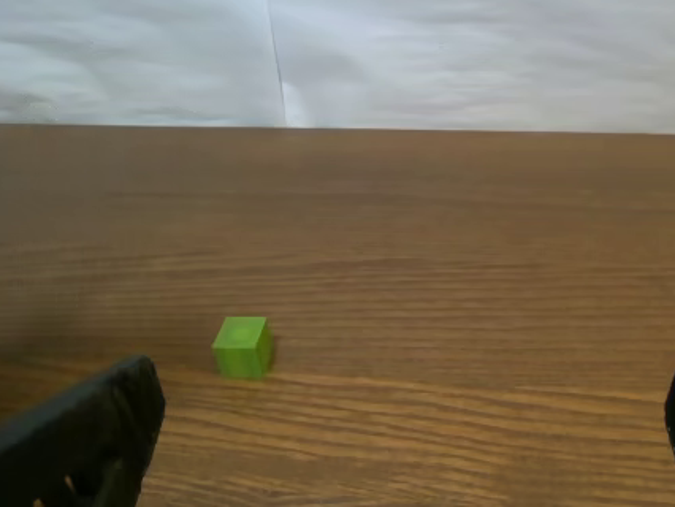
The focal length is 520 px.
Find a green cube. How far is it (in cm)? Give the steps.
Position in the image: (243, 346)
Endpoints: (242, 317), (242, 376)
Size in the image = 376 − 317 = 59 px
Real size ≈ 3.5 cm
Distance = focal length × real size / size in the image = 520 × 3.5 / 59 = 30.8 cm
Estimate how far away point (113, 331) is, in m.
0.357
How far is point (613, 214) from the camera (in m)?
0.460
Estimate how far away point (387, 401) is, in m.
0.300
